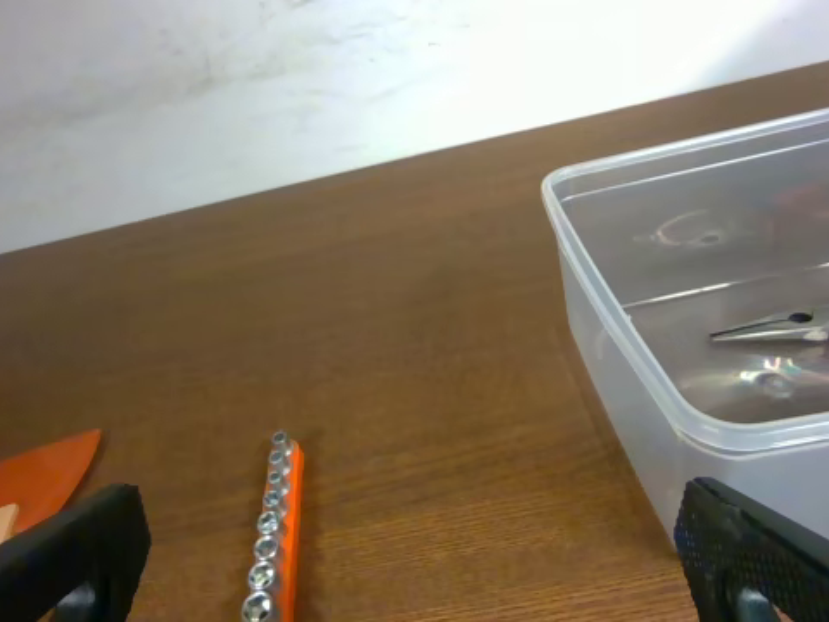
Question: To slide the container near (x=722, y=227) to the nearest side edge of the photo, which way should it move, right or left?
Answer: right

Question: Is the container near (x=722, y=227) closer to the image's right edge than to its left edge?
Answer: yes

